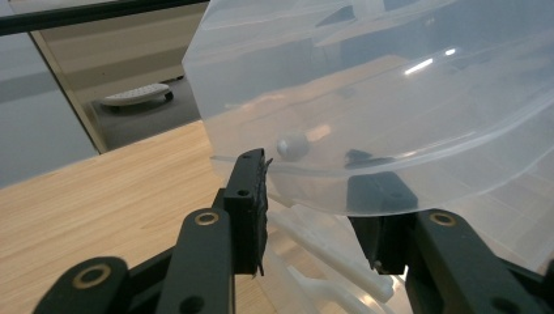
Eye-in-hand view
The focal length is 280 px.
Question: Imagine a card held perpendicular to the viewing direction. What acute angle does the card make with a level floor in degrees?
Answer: Roughly 52°.

